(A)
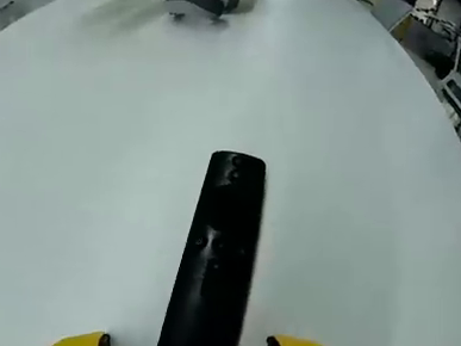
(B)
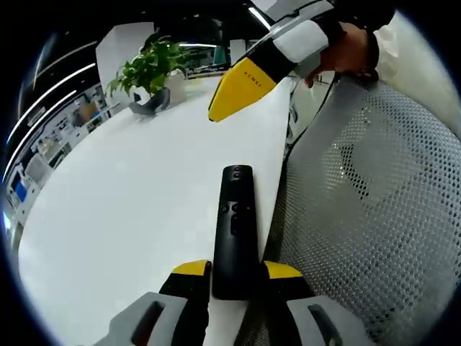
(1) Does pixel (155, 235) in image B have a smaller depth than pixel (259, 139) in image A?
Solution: Yes.
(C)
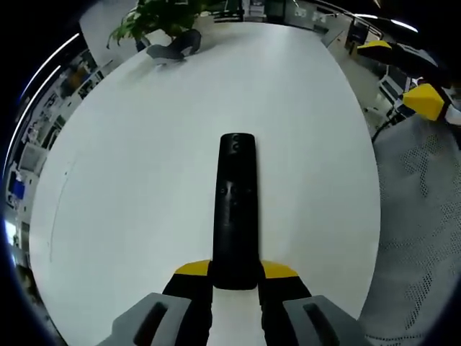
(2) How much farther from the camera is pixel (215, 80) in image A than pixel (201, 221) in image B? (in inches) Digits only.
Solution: 3.7
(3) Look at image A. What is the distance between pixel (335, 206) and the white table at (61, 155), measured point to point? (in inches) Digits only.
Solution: 8.8
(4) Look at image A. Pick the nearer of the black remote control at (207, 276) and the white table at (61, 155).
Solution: black remote control
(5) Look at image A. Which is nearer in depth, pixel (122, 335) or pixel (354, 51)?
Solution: pixel (122, 335)
